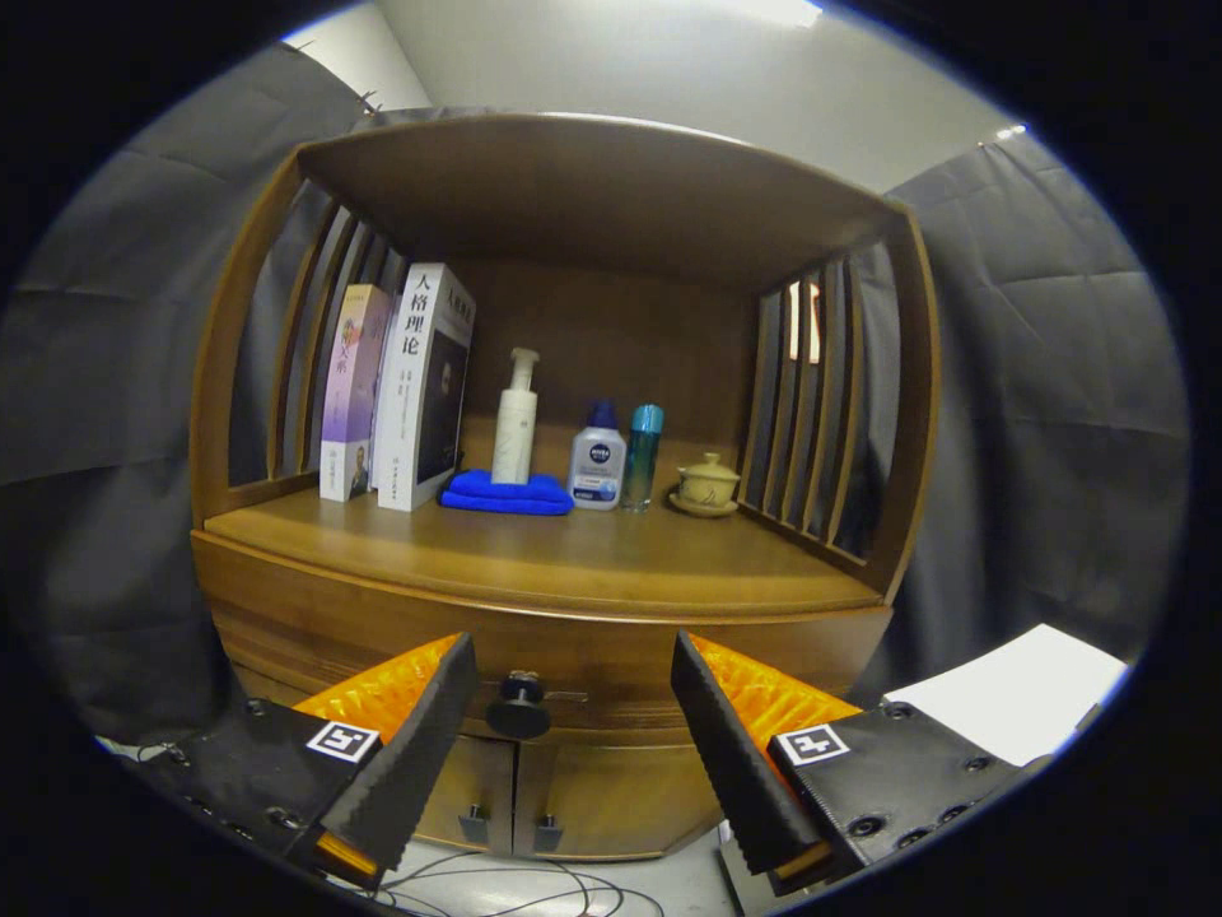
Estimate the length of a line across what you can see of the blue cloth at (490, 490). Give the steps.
Physical size ≈ 12.8 cm
Edges: (446, 487), (571, 497)
Size in the image = √((571 - 446)² + (497 - 487)²) = 125 px
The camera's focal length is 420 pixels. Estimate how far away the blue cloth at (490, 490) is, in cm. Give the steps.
Depth = focal length · physical size / size in the image = 420 · 12.8 / 125 = 43.0 cm
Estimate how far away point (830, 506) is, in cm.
35.2
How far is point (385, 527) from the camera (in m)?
0.306
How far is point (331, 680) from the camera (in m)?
0.220
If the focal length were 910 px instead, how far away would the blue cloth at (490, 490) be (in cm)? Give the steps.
Depth = focal length · physical size / size in the image = 910 · 12.8 / 125 = 93.2 cm
